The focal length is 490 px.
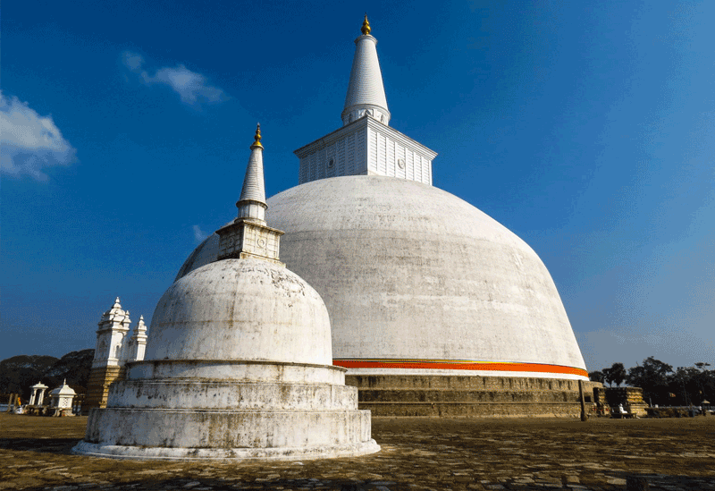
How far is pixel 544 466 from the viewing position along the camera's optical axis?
26.8ft

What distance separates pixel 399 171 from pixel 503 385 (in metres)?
16.9

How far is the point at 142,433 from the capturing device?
911 centimetres

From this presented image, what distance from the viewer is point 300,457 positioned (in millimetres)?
9023

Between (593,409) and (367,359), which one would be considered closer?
(367,359)

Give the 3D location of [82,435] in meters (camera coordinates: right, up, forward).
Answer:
(-8.14, -5.61, 14.54)

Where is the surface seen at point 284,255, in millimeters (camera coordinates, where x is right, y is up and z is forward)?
(-3489, -471, 23500)

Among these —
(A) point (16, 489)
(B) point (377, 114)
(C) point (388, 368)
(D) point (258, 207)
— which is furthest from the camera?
(B) point (377, 114)

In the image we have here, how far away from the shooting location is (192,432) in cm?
890

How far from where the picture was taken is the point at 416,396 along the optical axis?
67.1 feet

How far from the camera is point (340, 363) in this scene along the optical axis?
20531 mm

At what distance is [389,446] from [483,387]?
1125 cm

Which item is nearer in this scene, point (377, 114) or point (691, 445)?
point (691, 445)

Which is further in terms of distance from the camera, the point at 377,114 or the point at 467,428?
the point at 377,114

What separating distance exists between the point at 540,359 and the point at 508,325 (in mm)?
2277

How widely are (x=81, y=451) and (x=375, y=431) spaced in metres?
8.29

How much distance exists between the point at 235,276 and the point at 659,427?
17.6 meters

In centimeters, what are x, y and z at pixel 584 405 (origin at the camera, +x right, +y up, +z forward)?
(1039, -734, 2250)

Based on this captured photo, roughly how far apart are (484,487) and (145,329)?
84.9ft

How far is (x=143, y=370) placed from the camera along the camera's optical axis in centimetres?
1024

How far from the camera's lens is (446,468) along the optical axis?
7996 mm

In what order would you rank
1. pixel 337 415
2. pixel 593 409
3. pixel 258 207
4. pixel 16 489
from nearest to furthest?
1. pixel 16 489
2. pixel 337 415
3. pixel 258 207
4. pixel 593 409

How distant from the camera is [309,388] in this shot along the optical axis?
32.9 feet
